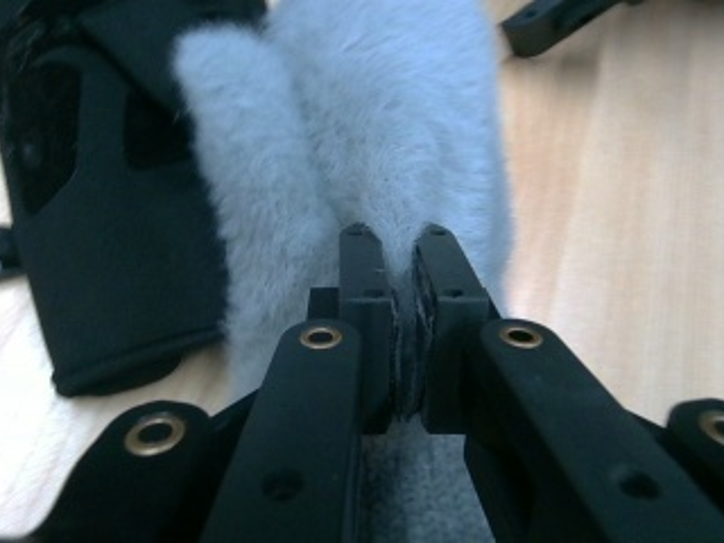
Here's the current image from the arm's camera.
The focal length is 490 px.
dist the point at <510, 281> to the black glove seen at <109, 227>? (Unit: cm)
Close to 11.9 cm.

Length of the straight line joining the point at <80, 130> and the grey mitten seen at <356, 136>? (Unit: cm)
Close to 7.8 cm.

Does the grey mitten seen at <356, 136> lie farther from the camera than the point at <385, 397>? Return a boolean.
True

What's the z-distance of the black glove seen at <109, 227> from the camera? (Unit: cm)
Somewhere near 12.8 cm.

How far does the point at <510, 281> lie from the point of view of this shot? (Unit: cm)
15.9 cm or so.

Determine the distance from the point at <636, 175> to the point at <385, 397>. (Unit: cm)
That's roughly 15.8 cm.

